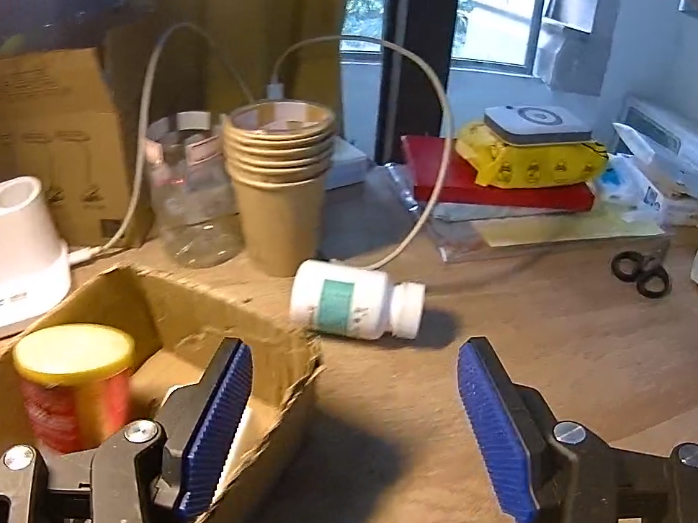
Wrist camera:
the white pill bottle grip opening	40 millimetres
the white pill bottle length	77 millimetres
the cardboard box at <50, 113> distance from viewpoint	260 millimetres
